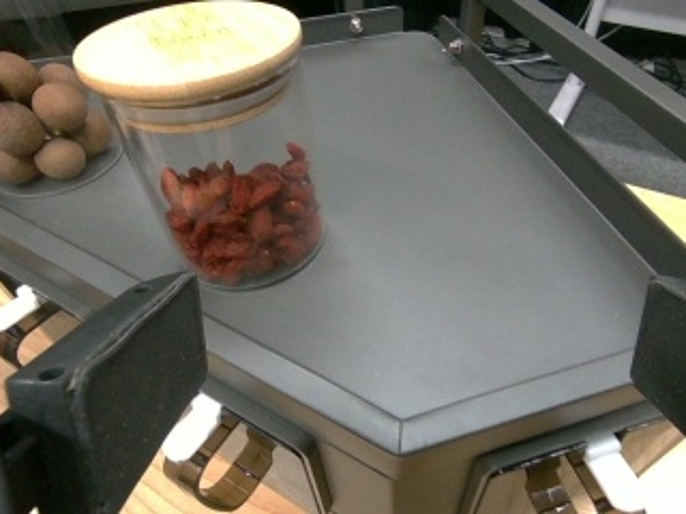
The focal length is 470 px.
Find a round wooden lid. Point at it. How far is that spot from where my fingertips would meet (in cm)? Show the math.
Where the fingertips would meet: at (413, 283), depth ~ 11.2 cm
Round wooden lid: at (183, 54), depth ~ 13.1 cm
Ahead = object depth - fingertip depth = 13.1 - 11.2 = 1.9 cm
Right of the fingertips ~ -6.4 cm
Down from the fingertips ~ -6.4 cm
Straight-line distance = sqrt(ahead**2 + right**2 + down**2) = sqrt(1.9**2 + (-6.4)**2 + (-6.4)**2) = 9.2 cm
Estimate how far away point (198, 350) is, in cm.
9.1
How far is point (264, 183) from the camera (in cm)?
15.7
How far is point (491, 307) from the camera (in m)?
0.175
